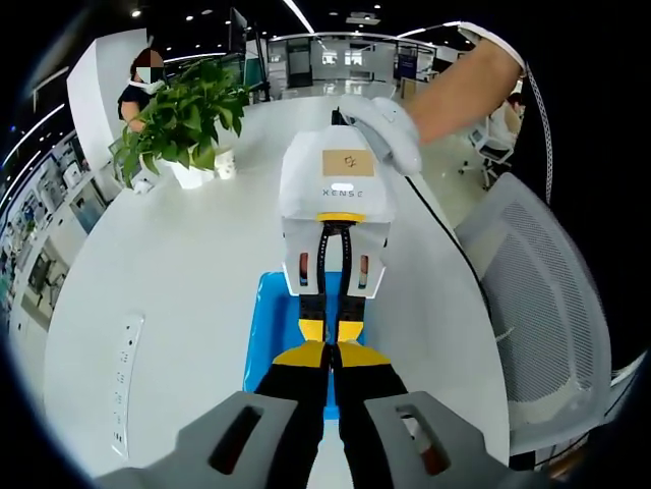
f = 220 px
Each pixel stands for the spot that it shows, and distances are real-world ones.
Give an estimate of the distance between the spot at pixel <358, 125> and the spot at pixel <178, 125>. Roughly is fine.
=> Somewhere around 48 cm.
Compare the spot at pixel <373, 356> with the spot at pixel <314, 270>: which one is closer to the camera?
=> Going with the spot at pixel <373, 356>.
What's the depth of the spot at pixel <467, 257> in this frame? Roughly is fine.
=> About 35 cm from the camera.
